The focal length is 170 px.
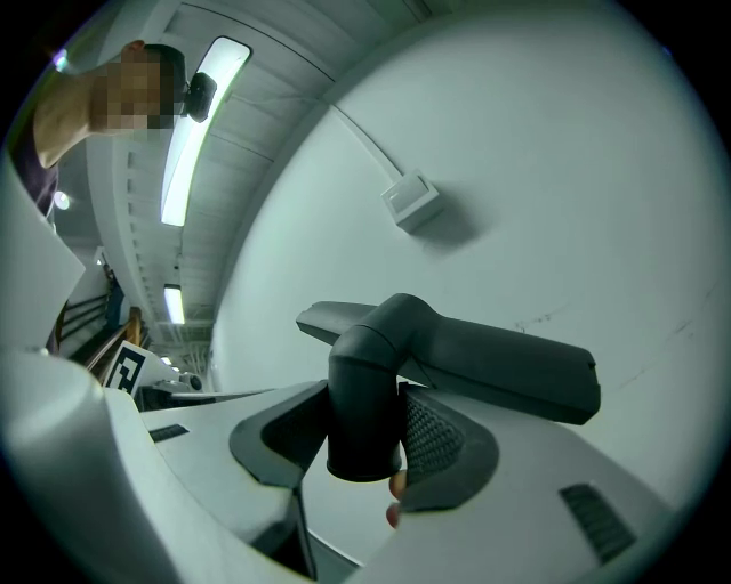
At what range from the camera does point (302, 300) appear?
1.690 feet

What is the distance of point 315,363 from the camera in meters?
0.453

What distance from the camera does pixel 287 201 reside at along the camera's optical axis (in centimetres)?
68.0

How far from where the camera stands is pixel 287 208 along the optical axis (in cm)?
66.9

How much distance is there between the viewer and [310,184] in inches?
22.26

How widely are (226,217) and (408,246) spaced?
1848 mm

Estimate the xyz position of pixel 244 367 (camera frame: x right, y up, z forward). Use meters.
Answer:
(-0.780, -0.462, 0.929)

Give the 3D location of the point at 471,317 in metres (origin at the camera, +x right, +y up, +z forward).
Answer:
(0.157, -0.032, 0.233)

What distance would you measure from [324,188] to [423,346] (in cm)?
57.4

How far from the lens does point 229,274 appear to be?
4.895 ft

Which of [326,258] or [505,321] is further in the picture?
[326,258]

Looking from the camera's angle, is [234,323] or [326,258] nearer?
[326,258]

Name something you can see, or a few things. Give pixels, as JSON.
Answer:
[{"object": "black floor nozzle", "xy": [503, 363]}]

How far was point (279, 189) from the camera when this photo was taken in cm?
78.4

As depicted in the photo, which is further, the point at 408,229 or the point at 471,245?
the point at 408,229

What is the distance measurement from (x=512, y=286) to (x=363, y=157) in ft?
1.537

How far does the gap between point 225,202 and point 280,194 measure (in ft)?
3.143

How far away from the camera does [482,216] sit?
226 millimetres
